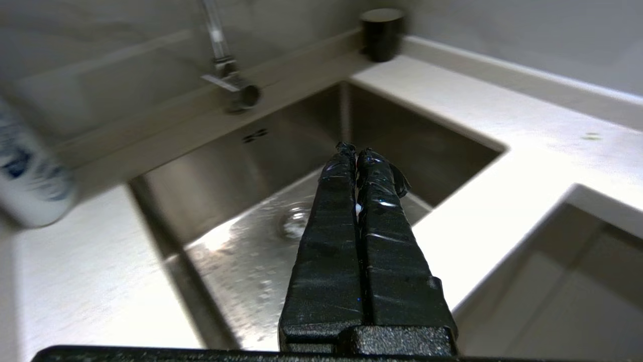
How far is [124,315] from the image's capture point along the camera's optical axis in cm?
37.1

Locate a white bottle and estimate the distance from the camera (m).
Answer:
(29, 176), 0.454 m

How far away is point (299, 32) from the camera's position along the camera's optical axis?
766 millimetres

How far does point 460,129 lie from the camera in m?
0.576

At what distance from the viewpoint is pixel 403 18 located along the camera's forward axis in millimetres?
746

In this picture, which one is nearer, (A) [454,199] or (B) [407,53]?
(A) [454,199]

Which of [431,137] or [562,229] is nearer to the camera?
[562,229]

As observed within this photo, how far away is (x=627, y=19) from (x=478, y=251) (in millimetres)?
415

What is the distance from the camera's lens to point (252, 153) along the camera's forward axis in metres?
0.708

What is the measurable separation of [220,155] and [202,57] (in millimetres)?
196

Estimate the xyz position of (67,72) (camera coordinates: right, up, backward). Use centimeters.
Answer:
(-42.1, 18.6, -53.4)

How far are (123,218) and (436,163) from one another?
1.833 ft

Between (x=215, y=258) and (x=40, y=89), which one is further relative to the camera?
(x=215, y=258)

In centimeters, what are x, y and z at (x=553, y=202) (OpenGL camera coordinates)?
(30.1, -2.2, -42.8)

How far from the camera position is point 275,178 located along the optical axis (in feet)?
2.554

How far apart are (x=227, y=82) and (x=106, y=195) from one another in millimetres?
280

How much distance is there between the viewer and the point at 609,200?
42.8 centimetres

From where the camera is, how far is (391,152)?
0.754m
